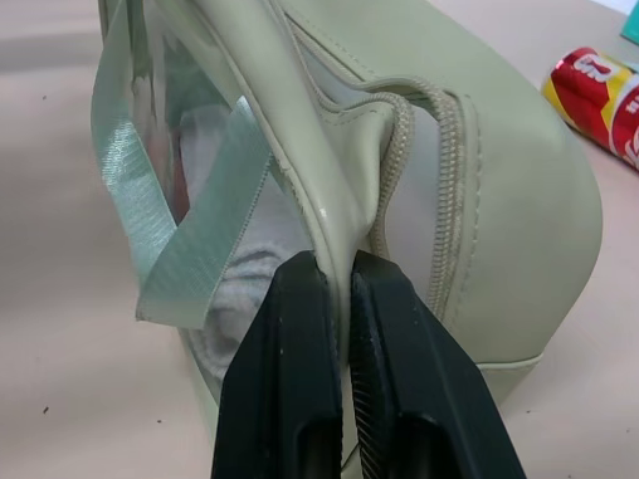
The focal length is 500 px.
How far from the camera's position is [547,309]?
127mm

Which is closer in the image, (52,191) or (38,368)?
(38,368)

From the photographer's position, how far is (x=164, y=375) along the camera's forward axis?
0.224 m

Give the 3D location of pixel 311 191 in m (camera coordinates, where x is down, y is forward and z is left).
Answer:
(-0.008, 0.087, 0.002)

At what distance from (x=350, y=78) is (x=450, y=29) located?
0.035 metres

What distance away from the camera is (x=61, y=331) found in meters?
0.233

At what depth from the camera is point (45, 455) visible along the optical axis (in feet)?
0.637

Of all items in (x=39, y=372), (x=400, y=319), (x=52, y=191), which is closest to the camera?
(x=400, y=319)

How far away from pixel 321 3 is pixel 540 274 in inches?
3.81

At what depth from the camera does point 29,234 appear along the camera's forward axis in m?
0.273

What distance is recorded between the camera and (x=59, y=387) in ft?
0.701

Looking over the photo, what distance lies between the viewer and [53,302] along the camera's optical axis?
0.244 m

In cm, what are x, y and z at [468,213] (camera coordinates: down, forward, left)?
(-0.6, 10.5, -3.0)

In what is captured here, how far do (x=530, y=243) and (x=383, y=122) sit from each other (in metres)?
0.044

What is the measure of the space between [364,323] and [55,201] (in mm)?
279

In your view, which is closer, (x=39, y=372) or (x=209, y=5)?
(x=209, y=5)

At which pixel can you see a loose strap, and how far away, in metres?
(183, 254), 0.138 metres

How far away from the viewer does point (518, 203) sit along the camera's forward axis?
10.9cm
